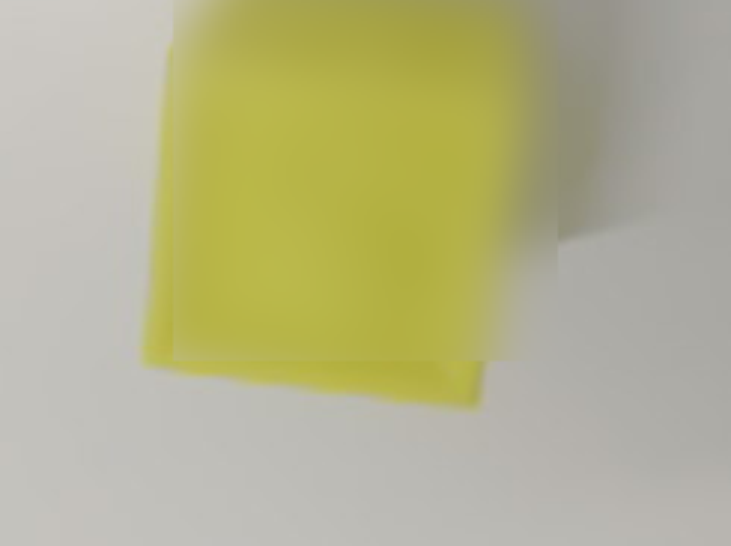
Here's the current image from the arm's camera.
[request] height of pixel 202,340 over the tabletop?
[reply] Its height is 2.3 inches.
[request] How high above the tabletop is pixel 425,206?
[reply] Its height is 2.2 inches.
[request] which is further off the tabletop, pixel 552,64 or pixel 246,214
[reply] It's pixel 246,214.
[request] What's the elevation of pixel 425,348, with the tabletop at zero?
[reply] Its height is 2.2 inches.
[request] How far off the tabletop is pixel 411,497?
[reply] Its height is 0.0 inches.
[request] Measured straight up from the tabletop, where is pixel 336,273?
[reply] It's 2.2 inches up.
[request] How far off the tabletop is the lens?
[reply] It's 10.8 inches up.
